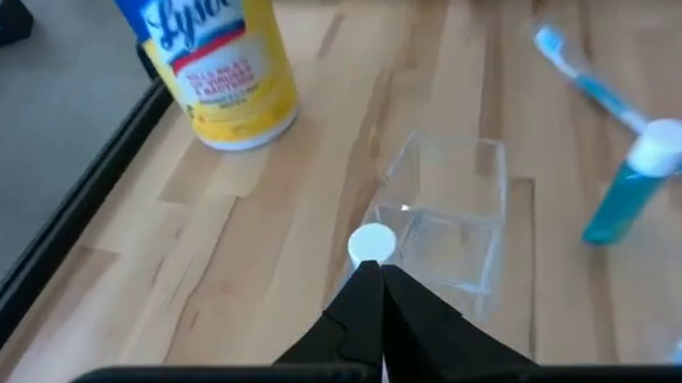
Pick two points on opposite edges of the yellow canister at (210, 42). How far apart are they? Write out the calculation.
Real size ≈ 10.5 cm
Endpoints: (159, 74), (272, 5)
Size in pixels = √((272 − 159)² + (74 − 5)²) = 132 px
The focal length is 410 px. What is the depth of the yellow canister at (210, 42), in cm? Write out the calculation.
Distance = focal length × real size ÷ size in pixels = 410 × 10.5 ÷ 132 = 32.6 cm
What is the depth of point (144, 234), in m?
0.350
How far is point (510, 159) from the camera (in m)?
0.335
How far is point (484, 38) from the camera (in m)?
0.435
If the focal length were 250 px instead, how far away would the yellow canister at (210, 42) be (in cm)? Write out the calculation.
Distance = focal length × real size ÷ size in pixels = 250 × 10.5 ÷ 132 = 19.9 cm
